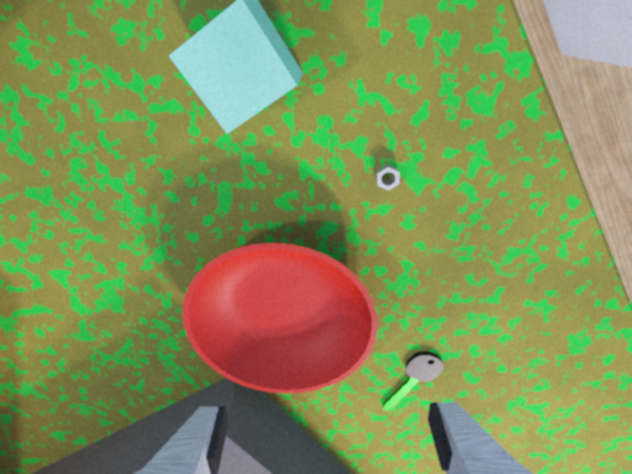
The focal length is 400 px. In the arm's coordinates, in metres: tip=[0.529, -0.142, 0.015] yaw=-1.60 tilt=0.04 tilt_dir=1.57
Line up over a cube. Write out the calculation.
Cube: pixel (237, 63)
Where the gripper would land: (329, 280)
Offset right in the image ≈ -0.030 m
Offset up in the image ≈ 0.107 m
Image right, in the arm's axes = (cos(yaw), sin(yaw)) = (cos(-1.60), sin(-1.60)) = (-0.029, -1.000)
Image up, in the arm's axes = (-sin(yaw), cos(yaw)) = (1.000, -0.029)
Move = offset right × image right + offset up × image up = -0.030 × (-0.029, -1.000) + 0.107 × (1.000, -0.029) = (0.108, 0.027) m
New position = tip + move = (0.529, -0.142) + (0.108, 0.027) = (0.637, -0.115) m
Length of the move = √(0.108² + 0.027²) = 0.111 m
Lined up before moving (within 0.02 m)? 0.111 ≥ 0.02, so no
